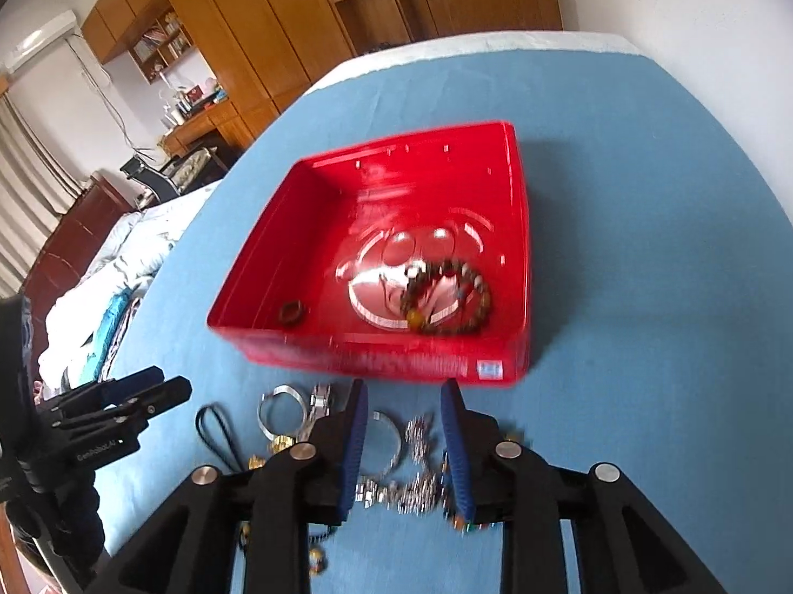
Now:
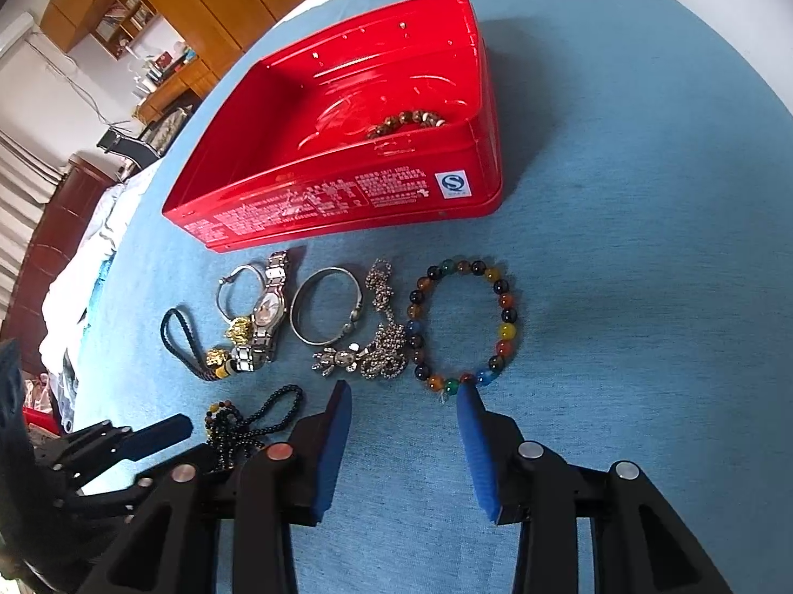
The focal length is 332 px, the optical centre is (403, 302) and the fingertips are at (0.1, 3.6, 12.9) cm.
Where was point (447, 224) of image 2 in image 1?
[478, 389]
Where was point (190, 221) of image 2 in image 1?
[236, 342]
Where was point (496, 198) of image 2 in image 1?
[522, 374]
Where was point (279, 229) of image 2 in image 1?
[325, 366]
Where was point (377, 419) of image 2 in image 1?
[408, 544]
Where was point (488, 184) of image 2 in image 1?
[518, 367]
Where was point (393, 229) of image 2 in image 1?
[431, 385]
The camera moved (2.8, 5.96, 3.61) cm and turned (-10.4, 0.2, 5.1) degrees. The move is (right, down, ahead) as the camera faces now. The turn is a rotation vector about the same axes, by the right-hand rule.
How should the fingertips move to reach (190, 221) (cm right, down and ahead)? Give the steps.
In image 1: (236, 342)
Lens distortion: too large to triangulate
Estimated depth: about 20.9 cm
Right of the camera: about -16.2 cm
Down from the camera: about -6.1 cm
Offset = (right, down, depth) - fingertips = (-16.2, -6.1, 20.9) - (0.1, 3.6, 12.9) = (-16.3, -9.7, 8.0) cm
Between the fingers? no
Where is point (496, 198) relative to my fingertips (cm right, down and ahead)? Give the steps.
In image 1: (522, 374)
Lens distortion: too large to triangulate
Estimated depth: about 16.8 cm
Right of the camera: about 5.0 cm
Down from the camera: about -5.6 cm
Offset = (right, down, depth) - fingertips = (5.0, -5.6, 16.8) - (0.1, 3.6, 12.9) = (4.9, -9.2, 3.9) cm
Between the fingers? no
